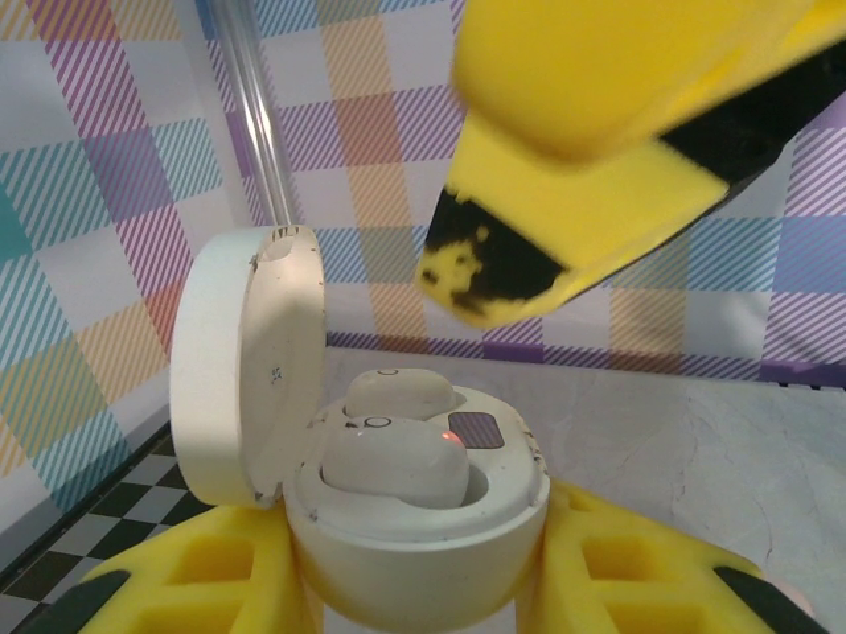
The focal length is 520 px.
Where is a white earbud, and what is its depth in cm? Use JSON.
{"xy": [413, 461], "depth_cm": 6.9}
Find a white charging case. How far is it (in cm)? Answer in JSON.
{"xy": [401, 567], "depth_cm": 6.0}
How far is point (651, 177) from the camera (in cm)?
9.7
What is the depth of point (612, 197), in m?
0.094
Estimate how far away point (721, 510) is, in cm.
42.0
